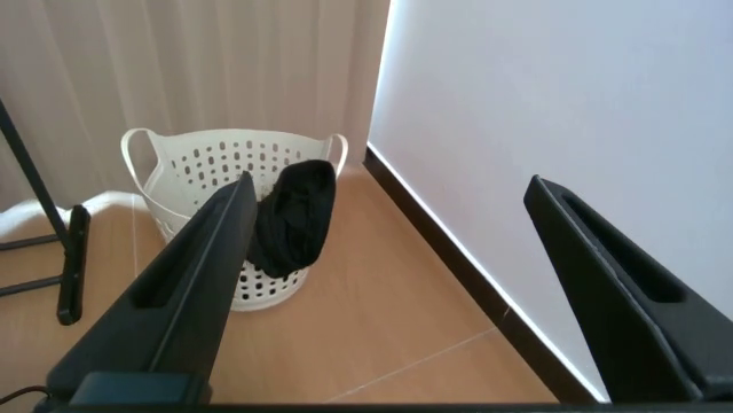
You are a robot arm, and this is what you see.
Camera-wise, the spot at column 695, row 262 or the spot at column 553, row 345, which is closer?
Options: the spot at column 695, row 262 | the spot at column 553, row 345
the spot at column 695, row 262
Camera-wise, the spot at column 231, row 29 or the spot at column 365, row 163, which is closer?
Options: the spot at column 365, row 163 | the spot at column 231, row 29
the spot at column 231, row 29
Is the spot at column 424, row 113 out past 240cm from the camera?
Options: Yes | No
No
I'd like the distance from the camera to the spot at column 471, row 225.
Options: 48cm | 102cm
102cm
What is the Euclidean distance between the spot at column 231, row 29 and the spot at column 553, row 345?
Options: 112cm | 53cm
112cm
